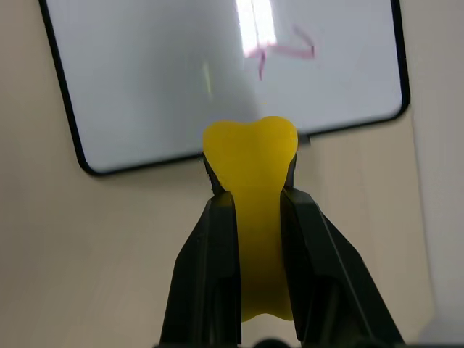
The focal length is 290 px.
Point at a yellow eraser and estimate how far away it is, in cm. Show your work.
Pixel: (252, 162)
Edges: (250, 122), (250, 318)
Size in the image = 318 − 122 = 196 px
True size ≈ 6.4 cm
Depth = focal length × true size ÷ size in the image = 290 × 6.4 ÷ 196 = 9.5 cm
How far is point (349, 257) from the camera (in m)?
0.06
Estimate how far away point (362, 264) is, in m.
0.06
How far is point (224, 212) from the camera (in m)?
0.07
